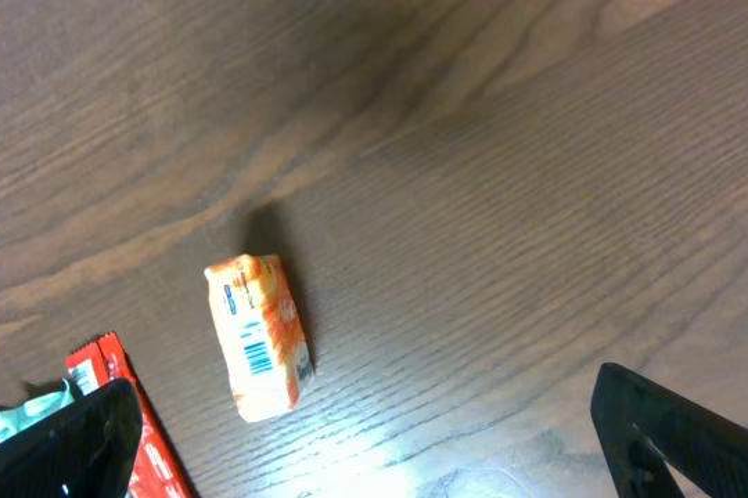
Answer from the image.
Which half of the photo, right or left, would you crop off to keep the barcode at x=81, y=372?

Right.

If this photo were rotated 360 degrees, which side would the barcode be on, right or left?

Left.

